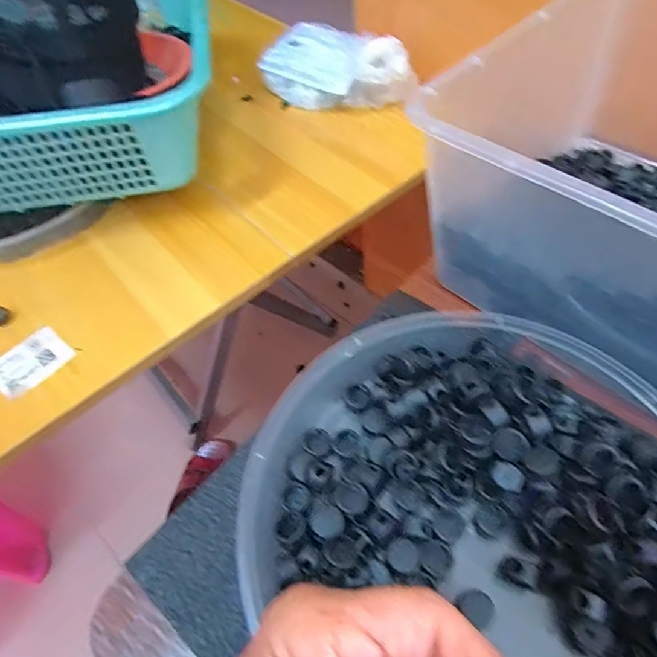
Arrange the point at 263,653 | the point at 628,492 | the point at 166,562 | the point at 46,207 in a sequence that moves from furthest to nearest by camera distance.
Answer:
the point at 46,207, the point at 166,562, the point at 628,492, the point at 263,653

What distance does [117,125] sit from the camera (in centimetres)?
38.2

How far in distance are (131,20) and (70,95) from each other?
0.357ft

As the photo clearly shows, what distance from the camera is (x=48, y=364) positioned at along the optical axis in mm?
397

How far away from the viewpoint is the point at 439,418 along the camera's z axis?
261 millimetres

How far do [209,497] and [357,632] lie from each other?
0.152 meters

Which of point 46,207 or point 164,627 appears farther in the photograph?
point 46,207

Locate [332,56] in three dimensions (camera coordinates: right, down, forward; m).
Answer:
(0.005, -0.325, 0.561)

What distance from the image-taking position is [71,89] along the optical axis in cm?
45.3

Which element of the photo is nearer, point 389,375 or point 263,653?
point 263,653

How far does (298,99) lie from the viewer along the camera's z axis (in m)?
0.582

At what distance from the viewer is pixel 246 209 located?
0.493m

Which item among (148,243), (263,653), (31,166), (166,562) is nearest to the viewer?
(263,653)

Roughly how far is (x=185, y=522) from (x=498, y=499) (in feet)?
0.570

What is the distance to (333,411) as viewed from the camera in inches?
11.74

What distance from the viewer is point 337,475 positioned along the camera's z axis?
0.906 ft

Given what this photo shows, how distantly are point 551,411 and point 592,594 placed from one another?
0.084 meters

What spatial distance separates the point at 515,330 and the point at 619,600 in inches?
5.73

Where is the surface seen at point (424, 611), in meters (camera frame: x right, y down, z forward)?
(0.030, 0.089, 0.148)

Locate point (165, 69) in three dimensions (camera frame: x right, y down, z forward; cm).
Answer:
(-18.8, -29.8, 54.2)

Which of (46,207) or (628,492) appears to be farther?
(46,207)

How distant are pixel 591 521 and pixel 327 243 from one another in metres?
0.330

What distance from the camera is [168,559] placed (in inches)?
10.11
